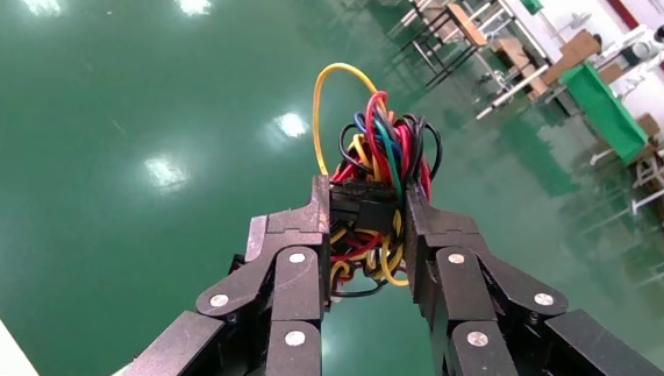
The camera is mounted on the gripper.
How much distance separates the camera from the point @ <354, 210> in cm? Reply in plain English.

From the look of it, the point @ <354, 210> is 15 cm from the camera.

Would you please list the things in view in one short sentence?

A black gripper holds a bundle of colourful wires above a shiny green floor, with a stool, cardboard boxes and a green-topped surface in the background.

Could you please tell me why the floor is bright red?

The floor is actually green.

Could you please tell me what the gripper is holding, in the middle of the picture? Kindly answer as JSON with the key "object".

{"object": "bundle of wires"}

